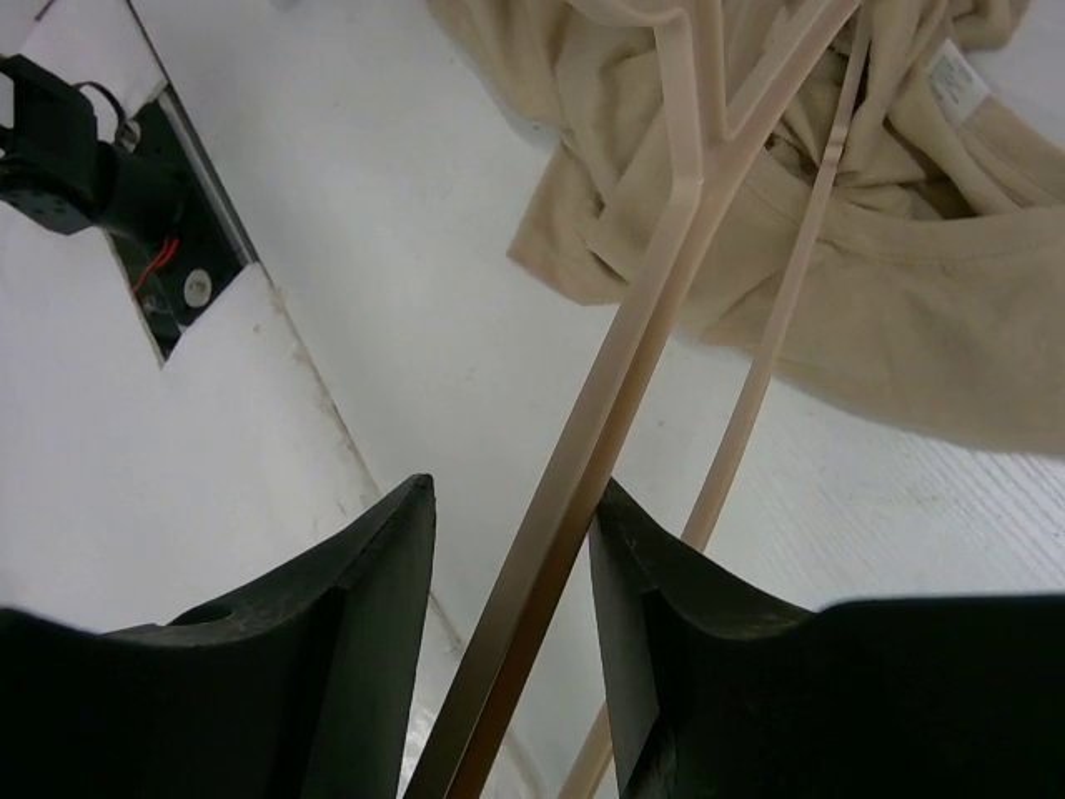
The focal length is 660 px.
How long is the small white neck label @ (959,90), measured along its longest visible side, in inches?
1.2 in.
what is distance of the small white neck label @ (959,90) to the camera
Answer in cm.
29.5 cm.
